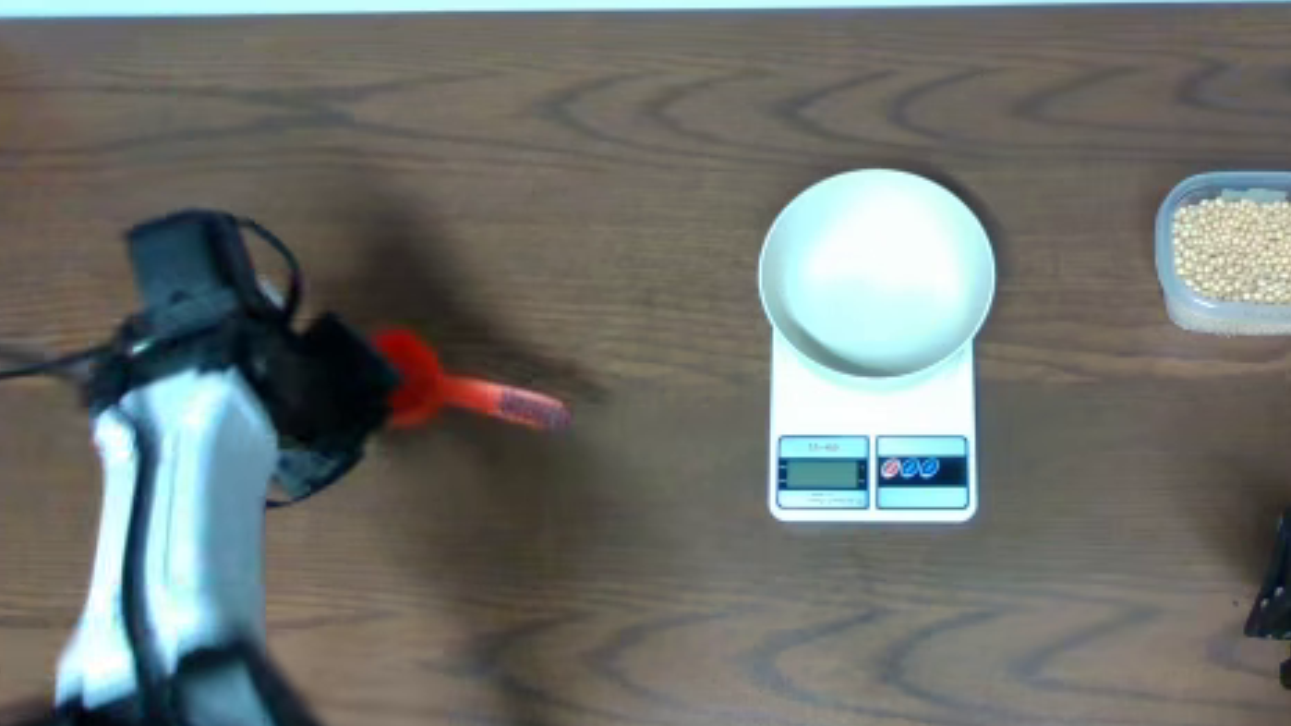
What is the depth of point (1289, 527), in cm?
74.3
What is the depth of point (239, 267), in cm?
69.0
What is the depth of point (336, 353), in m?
0.780
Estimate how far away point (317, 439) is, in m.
0.748
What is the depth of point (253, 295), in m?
0.692
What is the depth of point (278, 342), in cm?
65.5
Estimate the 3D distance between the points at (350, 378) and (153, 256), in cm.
14.7
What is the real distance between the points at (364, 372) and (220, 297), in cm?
12.8
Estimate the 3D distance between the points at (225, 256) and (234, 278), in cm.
1.3
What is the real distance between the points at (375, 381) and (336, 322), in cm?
4.3
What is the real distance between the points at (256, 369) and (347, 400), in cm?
15.4
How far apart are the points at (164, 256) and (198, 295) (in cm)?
2.6
